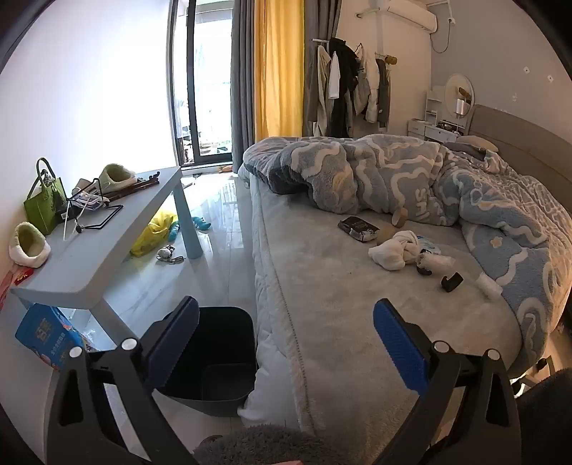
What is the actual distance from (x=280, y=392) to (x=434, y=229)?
0.51 meters

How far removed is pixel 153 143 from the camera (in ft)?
5.14

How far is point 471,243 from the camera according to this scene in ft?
1.27

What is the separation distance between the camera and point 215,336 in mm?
519

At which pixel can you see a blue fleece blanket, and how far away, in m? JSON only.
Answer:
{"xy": [447, 190], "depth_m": 0.459}

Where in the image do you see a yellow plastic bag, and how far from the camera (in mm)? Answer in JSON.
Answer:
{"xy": [154, 233], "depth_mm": 1077}

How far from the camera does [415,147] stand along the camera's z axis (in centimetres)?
51.2

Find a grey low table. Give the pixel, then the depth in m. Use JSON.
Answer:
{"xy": [104, 236], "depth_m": 0.399}

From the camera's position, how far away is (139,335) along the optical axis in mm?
652

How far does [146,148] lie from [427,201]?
1.90 m

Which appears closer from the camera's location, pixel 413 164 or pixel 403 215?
pixel 403 215

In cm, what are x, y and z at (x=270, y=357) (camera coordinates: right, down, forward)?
(-1.8, 16.3, 26.6)

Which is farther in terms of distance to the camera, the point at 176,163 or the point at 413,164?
the point at 176,163

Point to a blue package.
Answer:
(47,336)

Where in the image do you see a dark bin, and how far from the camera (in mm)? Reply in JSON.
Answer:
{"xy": [211, 361], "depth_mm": 577}

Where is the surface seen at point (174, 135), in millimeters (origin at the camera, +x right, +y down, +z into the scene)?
(-1176, -1094, 1977)

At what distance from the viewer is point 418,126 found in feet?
6.28

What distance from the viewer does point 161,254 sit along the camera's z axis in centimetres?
102.5

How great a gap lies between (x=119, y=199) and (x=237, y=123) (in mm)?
1508

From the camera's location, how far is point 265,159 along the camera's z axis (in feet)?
2.23

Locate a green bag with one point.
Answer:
[45, 200]

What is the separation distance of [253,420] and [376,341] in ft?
0.69
